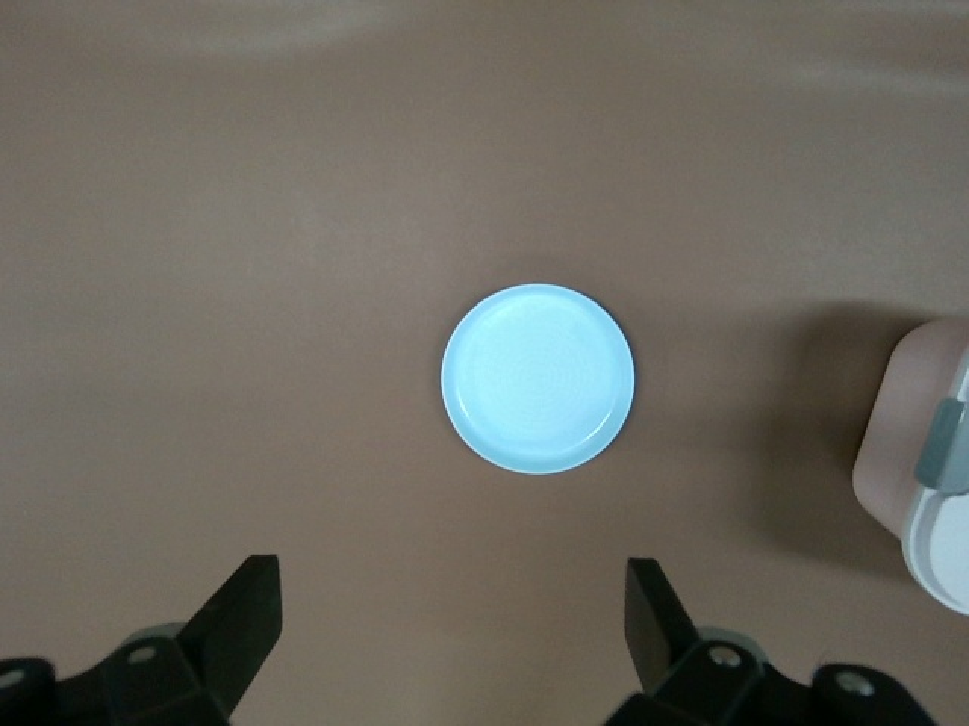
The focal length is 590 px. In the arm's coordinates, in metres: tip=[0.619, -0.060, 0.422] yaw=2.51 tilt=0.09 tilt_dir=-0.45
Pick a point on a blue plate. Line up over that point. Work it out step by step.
Blue plate: pixel (536, 371)
Where the gripper would land: (519, 387)
Offset right in the picture ≈ 0.018 m
Offset up in the picture ≈ 0.016 m
Picture right, in the arm's axes = (cos(yaw), sin(yaw)) = (cos(2.51), sin(2.51)) = (-0.807, 0.590)
Picture up, in the arm's axes = (-sin(yaw), cos(yaw)) = (-0.590, -0.807)
Move = offset right · picture right + offset up · picture up = 0.018 · (-0.807, 0.590) + 0.016 · (-0.590, -0.807) = (-0.024, -0.002) m
Goal = tip + move = (0.619, -0.060) + (-0.024, -0.002) = (0.595, -0.062) m
Distance to move = √((-0.024)² + (-0.002)²) = 0.024 m
Lined up before moving (within 0.02 m)? 0.024 ≥ 0.02, so no
